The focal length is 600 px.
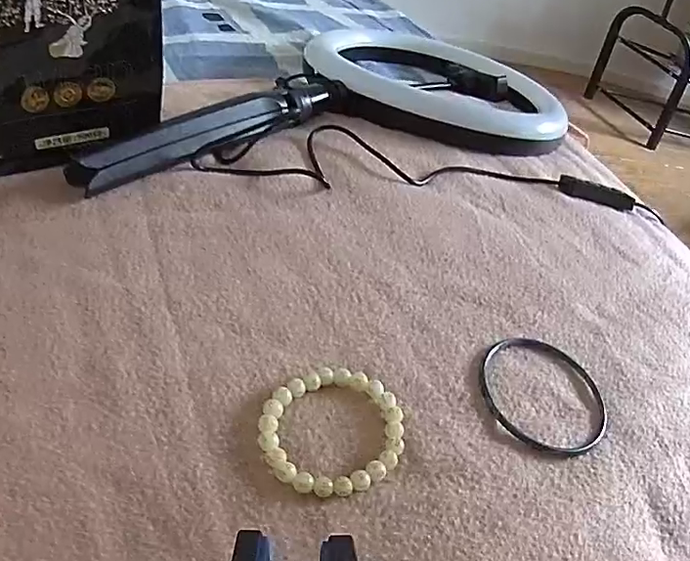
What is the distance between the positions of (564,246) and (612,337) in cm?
8.7

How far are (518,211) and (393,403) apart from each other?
0.722 ft

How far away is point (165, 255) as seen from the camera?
0.300 meters

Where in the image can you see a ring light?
(435, 91)

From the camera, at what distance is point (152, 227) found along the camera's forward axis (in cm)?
31.6

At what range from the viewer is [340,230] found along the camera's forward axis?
0.345m

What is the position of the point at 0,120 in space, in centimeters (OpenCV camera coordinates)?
(-19.8, -10.4, 30.7)

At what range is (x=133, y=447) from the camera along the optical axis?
0.210 metres

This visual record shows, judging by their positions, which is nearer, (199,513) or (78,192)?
(199,513)

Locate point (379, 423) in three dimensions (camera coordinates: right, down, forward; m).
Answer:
(0.015, 0.058, 0.243)

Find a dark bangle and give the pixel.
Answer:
(544, 409)

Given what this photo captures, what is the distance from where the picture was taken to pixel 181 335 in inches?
10.20

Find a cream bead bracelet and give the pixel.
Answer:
[332,443]

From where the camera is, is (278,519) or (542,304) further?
(542,304)

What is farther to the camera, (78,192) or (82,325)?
(78,192)

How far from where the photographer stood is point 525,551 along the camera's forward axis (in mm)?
208

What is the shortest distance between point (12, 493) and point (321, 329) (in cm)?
15.4

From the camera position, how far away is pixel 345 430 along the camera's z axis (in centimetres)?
23.7

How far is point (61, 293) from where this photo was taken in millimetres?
264

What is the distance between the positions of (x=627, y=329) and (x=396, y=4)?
1581 millimetres
